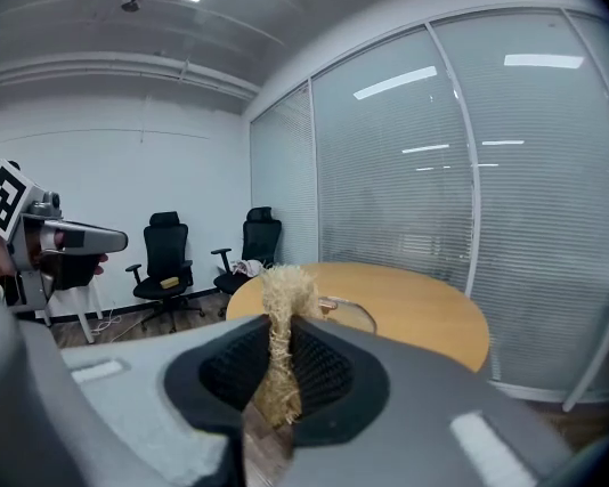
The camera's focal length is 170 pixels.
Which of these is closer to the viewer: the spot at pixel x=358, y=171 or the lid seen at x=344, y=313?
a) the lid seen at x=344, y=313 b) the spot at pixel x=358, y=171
a
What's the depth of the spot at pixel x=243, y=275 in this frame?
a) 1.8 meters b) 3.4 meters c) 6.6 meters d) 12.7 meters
a
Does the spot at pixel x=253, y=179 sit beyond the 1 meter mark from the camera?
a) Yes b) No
a
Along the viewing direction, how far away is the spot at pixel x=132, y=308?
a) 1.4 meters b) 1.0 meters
a
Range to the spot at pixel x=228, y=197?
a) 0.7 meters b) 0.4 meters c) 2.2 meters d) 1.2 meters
c
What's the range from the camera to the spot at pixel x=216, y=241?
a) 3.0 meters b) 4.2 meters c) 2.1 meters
c
